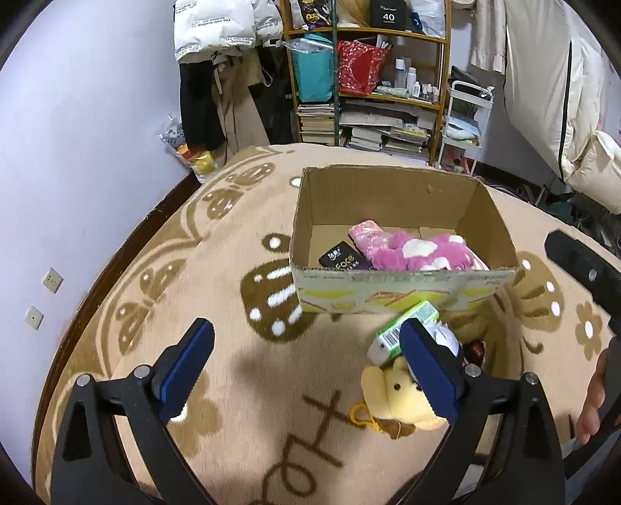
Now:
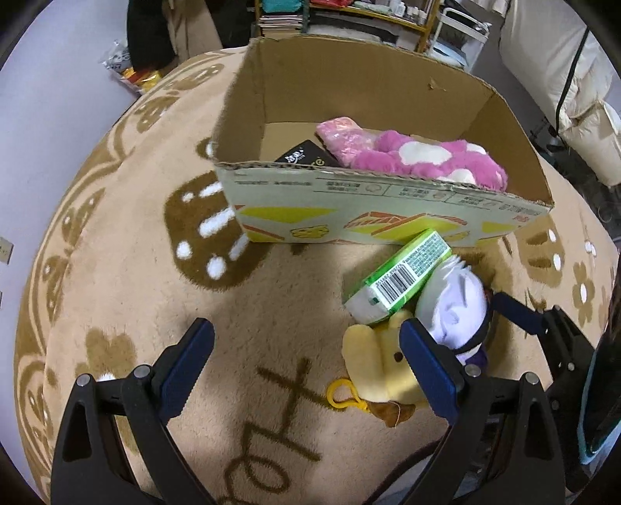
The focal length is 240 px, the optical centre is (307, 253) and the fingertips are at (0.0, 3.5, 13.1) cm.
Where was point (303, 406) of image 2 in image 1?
[333, 424]
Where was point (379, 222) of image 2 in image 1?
[386, 297]
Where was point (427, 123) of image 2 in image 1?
[430, 216]
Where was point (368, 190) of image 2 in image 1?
[375, 279]
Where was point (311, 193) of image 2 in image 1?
[344, 282]
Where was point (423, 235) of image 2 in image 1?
[418, 304]
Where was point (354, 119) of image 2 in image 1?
[375, 221]
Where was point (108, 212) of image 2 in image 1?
[190, 281]
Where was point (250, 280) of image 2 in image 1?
[302, 337]
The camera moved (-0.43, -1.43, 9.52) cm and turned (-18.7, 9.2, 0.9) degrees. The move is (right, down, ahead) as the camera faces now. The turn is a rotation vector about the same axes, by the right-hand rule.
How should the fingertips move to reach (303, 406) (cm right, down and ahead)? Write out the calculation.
Same point in image 1: (333, 424)
Lens distortion: too large to triangulate
Depth by eye: about 15.9 cm
Right of the camera: about -0.3 cm
Down from the camera: about 11.9 cm
From the fingertips = (right, down, depth) - fingertips = (-0.3, 11.9, 15.9) - (0.0, 3.5, 13.1) = (-0.3, 8.4, 2.8) cm
If I closed now, would that point be between the fingertips? no
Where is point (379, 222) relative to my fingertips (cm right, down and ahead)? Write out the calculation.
Same point in image 1: (386, 297)
Lens distortion: too large to triangulate
Depth by eye: about 15.3 cm
Right of the camera: about 4.7 cm
Down from the camera: about -2.1 cm
From the fingertips = (right, down, depth) - fingertips = (4.7, -2.1, 15.3) - (0.0, 3.5, 13.1) = (4.7, -5.6, 2.2) cm
If I closed now, would that point be between the fingertips? no
